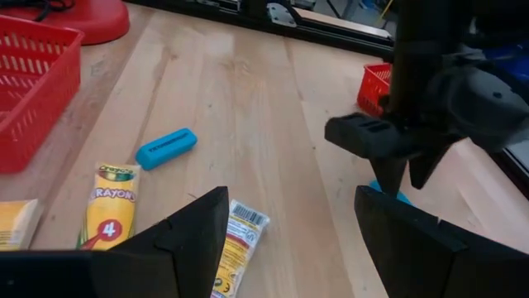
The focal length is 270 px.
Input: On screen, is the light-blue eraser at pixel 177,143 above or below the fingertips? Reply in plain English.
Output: In the image, the light-blue eraser at pixel 177,143 is above the fingertips.
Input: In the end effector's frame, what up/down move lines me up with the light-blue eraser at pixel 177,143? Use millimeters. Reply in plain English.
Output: In the end effector's frame, the vertical correction needed to align with the light-blue eraser at pixel 177,143 is 28 millimeters down.
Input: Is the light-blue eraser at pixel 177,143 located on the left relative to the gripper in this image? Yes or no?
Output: yes
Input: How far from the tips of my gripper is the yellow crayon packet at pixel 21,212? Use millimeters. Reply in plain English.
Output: The gap from the gripper tips to the yellow crayon packet at pixel 21,212 is around 184 millimeters.
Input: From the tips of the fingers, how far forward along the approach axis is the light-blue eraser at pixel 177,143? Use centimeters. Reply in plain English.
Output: To be level with the light-blue eraser at pixel 177,143, the gripper must still advance 14.9 centimeters.
